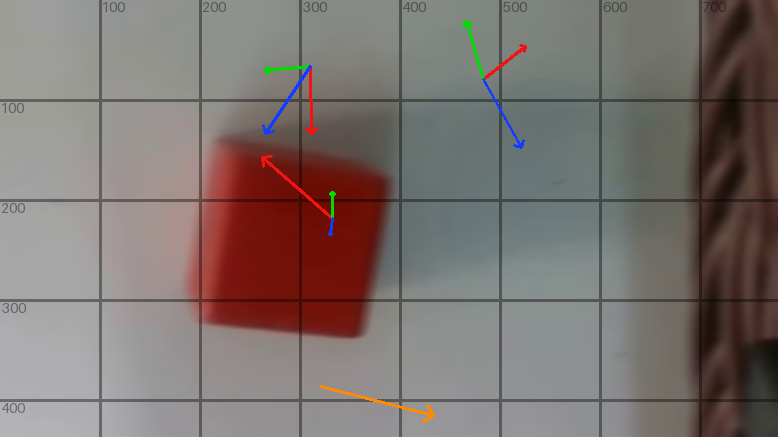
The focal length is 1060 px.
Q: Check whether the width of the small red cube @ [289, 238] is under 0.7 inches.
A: no
